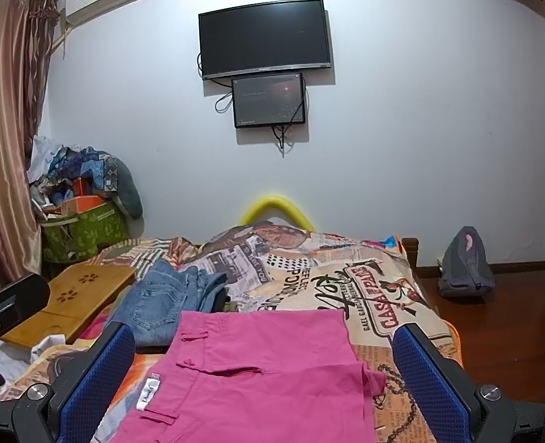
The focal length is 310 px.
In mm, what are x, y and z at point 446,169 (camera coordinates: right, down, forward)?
(1037, -322, 1611)

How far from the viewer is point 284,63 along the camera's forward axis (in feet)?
4.973

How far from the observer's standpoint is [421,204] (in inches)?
66.65

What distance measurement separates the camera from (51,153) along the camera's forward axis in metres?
1.706

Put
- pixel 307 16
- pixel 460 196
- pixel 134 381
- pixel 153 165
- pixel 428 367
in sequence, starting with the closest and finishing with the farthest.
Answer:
pixel 428 367 < pixel 134 381 < pixel 307 16 < pixel 460 196 < pixel 153 165

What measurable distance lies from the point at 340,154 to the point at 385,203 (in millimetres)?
391

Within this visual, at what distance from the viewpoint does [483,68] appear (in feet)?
4.563

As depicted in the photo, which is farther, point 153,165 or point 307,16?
point 153,165

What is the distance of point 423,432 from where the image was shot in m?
0.313

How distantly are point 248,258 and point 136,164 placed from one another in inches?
53.01

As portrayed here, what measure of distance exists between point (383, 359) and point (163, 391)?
368 mm

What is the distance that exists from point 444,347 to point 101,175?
1876 mm

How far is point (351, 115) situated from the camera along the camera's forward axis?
1.615 meters

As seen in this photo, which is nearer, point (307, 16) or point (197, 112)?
point (307, 16)

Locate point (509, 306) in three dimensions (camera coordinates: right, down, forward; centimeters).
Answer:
(138.0, 46.2, 134.5)

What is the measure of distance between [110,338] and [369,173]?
1742 millimetres

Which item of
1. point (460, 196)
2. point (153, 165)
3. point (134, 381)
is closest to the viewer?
point (134, 381)

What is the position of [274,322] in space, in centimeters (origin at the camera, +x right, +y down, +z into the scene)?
(0.4, 18.5, 54.5)

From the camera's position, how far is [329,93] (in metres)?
1.596

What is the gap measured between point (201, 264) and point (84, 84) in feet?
5.939

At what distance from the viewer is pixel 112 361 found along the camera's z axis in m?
0.088

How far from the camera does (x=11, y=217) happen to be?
53.84 inches

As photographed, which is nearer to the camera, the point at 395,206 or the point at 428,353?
the point at 428,353
